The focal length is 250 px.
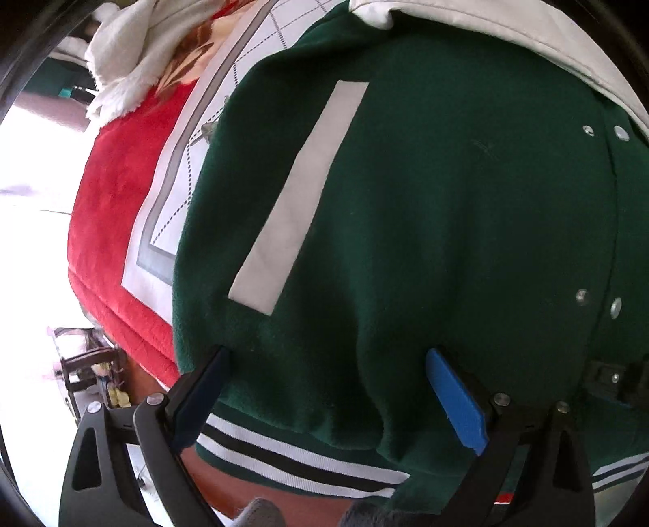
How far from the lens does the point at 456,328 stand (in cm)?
10.2

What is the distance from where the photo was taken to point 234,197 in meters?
0.127

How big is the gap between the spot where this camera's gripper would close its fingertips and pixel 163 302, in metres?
0.153

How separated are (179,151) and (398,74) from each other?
0.662ft

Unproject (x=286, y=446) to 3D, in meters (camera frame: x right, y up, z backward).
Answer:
(-0.022, -0.099, -0.118)

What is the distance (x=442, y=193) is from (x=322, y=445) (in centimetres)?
14.6

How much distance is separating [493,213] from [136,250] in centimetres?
28.7

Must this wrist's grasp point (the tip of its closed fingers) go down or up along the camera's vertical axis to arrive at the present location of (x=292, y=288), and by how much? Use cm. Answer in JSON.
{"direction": "up", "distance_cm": 2.8}

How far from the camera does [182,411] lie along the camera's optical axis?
6.3 centimetres

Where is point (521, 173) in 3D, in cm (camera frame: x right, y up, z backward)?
(10.8, 5.5, -9.6)

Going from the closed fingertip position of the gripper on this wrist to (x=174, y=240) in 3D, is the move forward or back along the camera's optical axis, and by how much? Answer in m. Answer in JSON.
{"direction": "forward", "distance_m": 0.055}

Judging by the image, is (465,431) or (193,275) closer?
(465,431)

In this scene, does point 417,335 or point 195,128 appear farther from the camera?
point 195,128

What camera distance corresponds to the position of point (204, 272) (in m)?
0.126

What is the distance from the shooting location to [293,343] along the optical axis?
0.378 ft

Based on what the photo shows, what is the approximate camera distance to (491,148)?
0.102 meters

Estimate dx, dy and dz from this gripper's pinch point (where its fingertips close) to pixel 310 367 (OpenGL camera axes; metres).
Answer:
(-0.006, -0.009, 0.018)

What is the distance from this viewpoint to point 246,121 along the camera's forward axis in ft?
0.401

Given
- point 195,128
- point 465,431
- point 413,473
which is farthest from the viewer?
point 195,128

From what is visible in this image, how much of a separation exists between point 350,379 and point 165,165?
248mm

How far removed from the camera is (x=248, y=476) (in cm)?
11.8

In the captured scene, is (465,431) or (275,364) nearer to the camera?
(465,431)

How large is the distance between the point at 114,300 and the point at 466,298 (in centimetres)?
32.2

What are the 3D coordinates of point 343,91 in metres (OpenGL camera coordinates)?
(0.012, 0.116, -0.127)

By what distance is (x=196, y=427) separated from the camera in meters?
0.069

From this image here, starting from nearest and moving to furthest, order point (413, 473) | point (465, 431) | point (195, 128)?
point (465, 431) < point (413, 473) < point (195, 128)

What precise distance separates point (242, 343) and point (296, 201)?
0.258 ft
